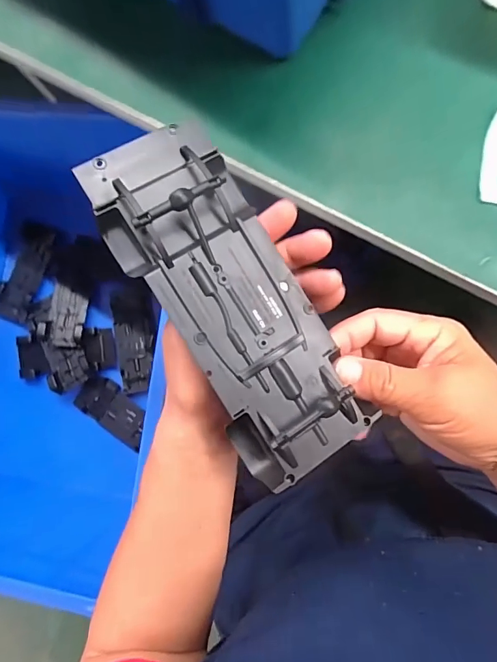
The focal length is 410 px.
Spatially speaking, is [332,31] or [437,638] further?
[332,31]

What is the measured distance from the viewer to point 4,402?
84.9cm

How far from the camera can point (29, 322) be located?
30.71 inches

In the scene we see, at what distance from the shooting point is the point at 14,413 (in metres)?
0.858

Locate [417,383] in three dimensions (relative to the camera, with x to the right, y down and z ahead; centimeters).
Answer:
(8.9, 2.8, 21.7)

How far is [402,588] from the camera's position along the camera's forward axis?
0.231m

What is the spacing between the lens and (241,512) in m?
0.404

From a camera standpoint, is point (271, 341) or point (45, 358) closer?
point (271, 341)

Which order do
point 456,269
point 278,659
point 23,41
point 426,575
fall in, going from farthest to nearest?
point 23,41 → point 456,269 → point 426,575 → point 278,659

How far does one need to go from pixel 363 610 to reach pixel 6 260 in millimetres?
879

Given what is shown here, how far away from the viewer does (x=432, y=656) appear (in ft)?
0.629

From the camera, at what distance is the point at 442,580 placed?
0.235 m

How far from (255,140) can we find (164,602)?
330mm

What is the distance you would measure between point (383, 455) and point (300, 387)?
24.1cm

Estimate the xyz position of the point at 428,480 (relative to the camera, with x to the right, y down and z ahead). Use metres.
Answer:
(0.162, 0.134, 0.372)

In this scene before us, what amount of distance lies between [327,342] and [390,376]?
0.039 meters

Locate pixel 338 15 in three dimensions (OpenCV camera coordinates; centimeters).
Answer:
(6.9, -24.3, 31.4)

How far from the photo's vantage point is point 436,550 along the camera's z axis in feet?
0.860

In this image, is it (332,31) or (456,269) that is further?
(332,31)

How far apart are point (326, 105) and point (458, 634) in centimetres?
34.6

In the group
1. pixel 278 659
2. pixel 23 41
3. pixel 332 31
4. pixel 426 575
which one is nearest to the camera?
pixel 278 659

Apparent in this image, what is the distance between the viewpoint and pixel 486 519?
32.4cm

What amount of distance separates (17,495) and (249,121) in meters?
0.846
